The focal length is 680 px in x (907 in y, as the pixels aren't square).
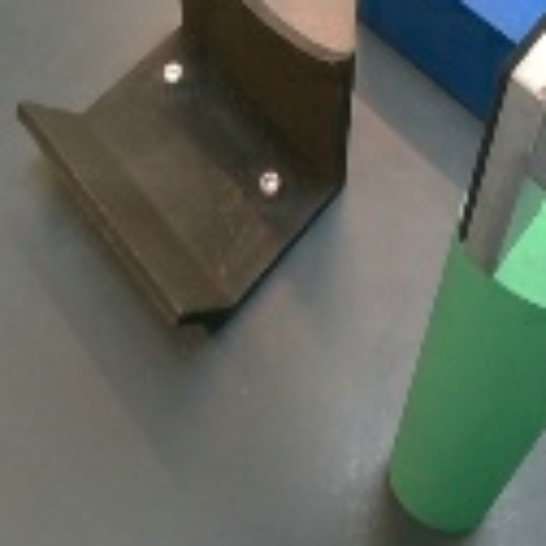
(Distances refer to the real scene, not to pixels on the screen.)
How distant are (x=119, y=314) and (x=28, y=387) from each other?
0.150 ft

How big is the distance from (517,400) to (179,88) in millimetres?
234

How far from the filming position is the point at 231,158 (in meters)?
0.34

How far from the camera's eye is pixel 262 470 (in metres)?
0.29

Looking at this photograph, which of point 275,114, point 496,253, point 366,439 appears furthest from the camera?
point 275,114

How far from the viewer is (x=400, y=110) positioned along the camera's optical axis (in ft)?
1.18

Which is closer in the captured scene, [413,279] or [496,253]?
[496,253]

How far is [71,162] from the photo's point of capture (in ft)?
1.01

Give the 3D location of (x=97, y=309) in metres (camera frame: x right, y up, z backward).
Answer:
(-0.082, -0.012, -0.322)

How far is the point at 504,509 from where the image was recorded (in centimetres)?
28.2

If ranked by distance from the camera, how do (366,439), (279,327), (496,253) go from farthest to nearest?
(279,327), (366,439), (496,253)

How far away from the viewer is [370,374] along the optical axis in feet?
1.00

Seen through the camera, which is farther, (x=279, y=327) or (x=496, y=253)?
(x=279, y=327)

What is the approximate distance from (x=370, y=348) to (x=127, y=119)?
6.07 inches

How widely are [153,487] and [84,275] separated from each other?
8.6 cm

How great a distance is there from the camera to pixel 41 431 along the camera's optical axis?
302mm

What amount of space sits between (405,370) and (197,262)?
0.10 m

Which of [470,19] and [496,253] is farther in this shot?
[470,19]

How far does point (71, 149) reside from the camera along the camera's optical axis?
31.8 cm

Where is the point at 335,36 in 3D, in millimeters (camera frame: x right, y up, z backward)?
(36, 102, -380)

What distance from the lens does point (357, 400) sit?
0.30 metres

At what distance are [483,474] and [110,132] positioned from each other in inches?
8.80

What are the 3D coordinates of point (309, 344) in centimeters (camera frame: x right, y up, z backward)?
(1.7, -2.4, -31.2)
